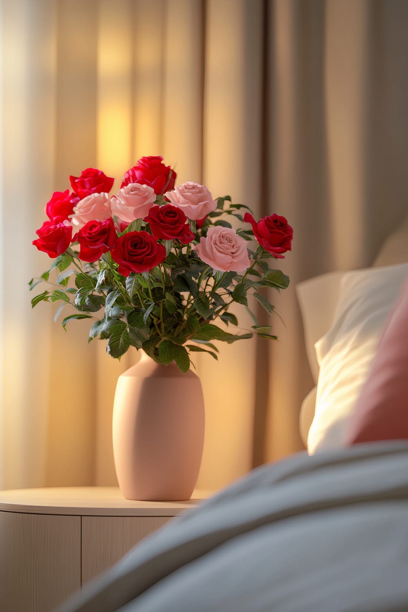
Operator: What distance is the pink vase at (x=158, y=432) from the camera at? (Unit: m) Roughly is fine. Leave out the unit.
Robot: 1.5
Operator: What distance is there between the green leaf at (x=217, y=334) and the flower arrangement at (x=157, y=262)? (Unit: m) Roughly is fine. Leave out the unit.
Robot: 0.2
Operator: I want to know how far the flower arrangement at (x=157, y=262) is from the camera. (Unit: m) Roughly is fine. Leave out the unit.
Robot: 1.4
